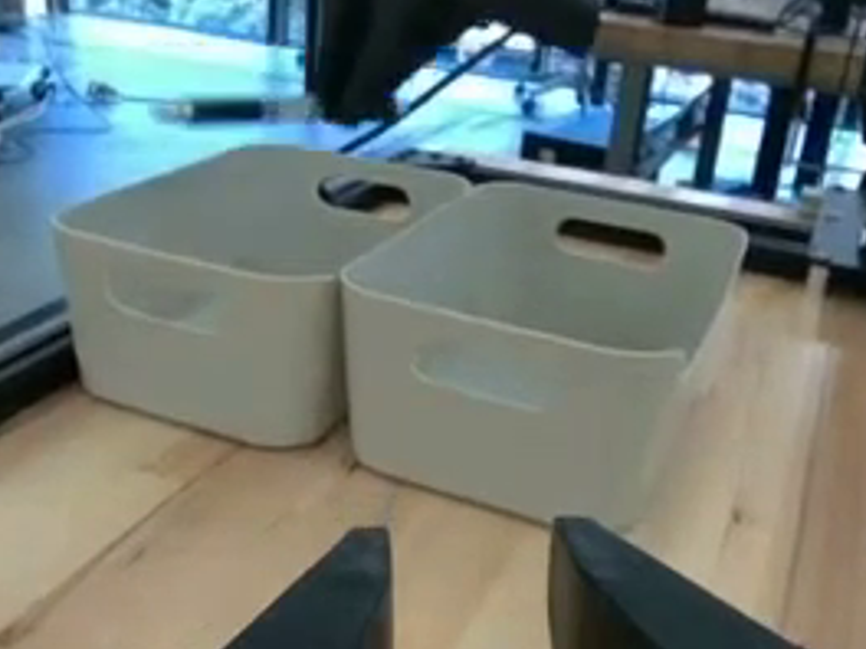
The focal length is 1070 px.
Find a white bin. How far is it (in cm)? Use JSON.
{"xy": [523, 335], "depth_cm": 38.0}
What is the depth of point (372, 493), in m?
0.43
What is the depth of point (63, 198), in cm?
357.9
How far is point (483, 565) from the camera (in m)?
0.39
